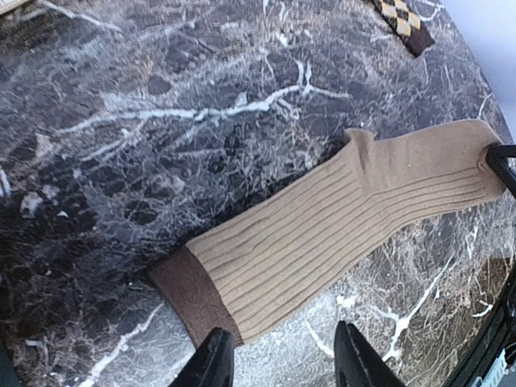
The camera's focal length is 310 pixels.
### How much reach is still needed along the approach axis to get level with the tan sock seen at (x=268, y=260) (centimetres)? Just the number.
9.0

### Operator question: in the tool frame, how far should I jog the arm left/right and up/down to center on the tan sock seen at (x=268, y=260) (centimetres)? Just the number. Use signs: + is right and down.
-0.8, 4.1

